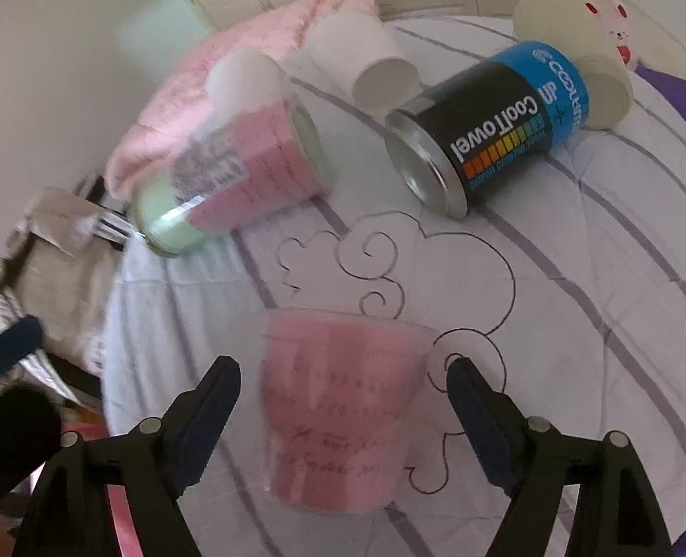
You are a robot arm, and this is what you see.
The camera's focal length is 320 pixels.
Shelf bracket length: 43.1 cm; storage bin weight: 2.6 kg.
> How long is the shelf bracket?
43.1 cm
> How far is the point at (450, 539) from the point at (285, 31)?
48.5 inches.
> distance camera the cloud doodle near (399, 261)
6.3 inches.
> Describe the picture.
A black gripper reaches around a pink cup on a striped white cloth, with two cans, white cups and a pink fabric item behind it.
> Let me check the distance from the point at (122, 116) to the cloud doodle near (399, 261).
110.9 inches.
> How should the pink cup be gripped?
Close the jaws gently on its opposite sides so the thin wall isn't crushed.
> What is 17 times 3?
51
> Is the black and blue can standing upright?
No, it's on its side.
